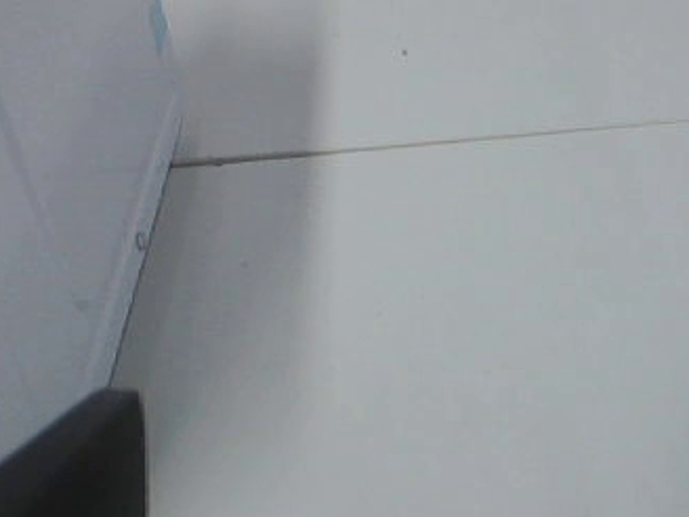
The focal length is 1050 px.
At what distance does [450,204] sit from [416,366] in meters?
0.106

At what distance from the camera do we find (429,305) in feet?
1.508

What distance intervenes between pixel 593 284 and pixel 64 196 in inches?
8.68

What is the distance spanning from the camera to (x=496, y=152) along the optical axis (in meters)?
0.536

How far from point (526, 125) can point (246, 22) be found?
0.227 m

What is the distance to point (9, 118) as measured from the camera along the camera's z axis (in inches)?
14.13

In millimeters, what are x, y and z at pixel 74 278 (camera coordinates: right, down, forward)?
(-98, 7, 399)

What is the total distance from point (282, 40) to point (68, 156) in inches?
10.96

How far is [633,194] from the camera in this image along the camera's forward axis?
0.494 metres

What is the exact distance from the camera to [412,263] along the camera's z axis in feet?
1.584

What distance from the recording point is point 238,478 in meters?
0.408

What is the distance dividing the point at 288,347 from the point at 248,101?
20.6 cm

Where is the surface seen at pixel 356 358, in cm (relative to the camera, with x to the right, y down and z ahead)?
(0.5, 4.2, 44.4)

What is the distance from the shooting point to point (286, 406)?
1.415ft

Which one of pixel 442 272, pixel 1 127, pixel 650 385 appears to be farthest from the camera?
pixel 442 272

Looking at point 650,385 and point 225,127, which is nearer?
point 650,385

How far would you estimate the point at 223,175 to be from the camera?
562mm

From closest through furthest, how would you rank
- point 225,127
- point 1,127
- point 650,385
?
point 1,127
point 650,385
point 225,127

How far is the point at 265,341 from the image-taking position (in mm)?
462

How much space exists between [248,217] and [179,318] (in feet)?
0.239

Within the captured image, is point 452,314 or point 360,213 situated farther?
point 360,213

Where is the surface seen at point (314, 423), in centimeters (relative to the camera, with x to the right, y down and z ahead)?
(-1.2, 6.5, 42.2)

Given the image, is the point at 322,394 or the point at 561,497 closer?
the point at 561,497
